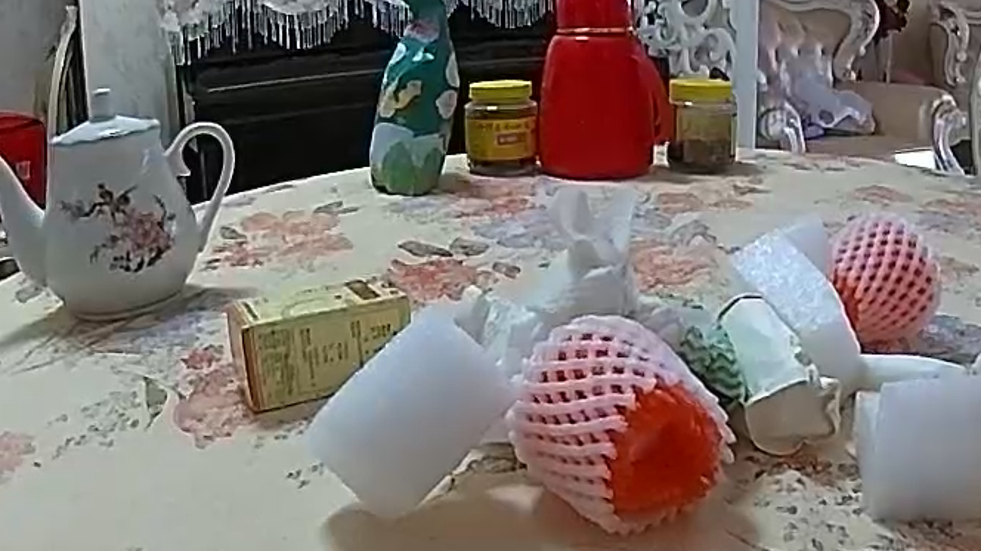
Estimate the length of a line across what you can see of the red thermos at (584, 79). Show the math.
Real size ≈ 13.6 cm
Endpoints: (541, 79), (658, 79)
Apparent size = 658 − 541 = 117 px
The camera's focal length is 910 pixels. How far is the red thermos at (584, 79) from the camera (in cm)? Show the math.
Depth = focal length × real size ÷ apparent size = 910 × 13.6 ÷ 117 = 105.8 cm
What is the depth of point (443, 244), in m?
0.784
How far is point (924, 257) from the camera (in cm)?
53.4
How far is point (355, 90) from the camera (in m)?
2.429
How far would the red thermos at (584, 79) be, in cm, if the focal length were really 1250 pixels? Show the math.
Depth = focal length × real size ÷ apparent size = 1250 × 13.6 ÷ 117 = 145.3 cm
